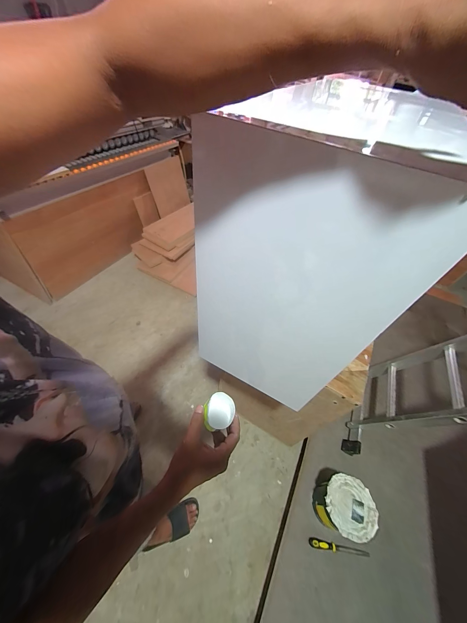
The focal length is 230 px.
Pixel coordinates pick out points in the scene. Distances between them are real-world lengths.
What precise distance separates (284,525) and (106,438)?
1125 mm

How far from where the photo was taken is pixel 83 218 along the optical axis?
162.7 centimetres

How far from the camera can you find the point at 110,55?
18.2cm

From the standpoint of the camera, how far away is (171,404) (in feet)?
4.342

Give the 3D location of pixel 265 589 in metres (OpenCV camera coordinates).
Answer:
(0.127, 1.090, 0.903)

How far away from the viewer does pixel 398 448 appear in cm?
123.1

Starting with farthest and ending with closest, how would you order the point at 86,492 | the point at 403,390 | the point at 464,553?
the point at 403,390 > the point at 464,553 > the point at 86,492

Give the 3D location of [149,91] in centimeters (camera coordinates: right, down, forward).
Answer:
(-7.4, -19.4, 20.2)

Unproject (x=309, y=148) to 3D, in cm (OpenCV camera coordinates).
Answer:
(7.9, -16.8, 23.7)

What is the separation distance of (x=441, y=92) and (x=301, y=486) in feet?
4.588

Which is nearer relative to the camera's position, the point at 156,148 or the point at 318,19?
the point at 318,19

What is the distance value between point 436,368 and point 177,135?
2.781 metres

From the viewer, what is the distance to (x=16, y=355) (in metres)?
0.217

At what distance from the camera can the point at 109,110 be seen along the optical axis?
0.202 meters

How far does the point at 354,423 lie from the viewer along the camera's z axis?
1.254 meters

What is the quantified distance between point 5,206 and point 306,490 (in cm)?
207.9

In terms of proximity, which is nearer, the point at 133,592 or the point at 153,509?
the point at 153,509

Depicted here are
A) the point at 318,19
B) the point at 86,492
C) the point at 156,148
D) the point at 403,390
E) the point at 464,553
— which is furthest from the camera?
the point at 156,148

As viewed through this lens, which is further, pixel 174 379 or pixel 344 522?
pixel 174 379

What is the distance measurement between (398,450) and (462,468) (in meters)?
0.373

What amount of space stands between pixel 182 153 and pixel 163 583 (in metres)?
3.058

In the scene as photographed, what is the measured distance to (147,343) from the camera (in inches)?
61.92

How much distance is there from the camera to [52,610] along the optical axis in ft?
0.833
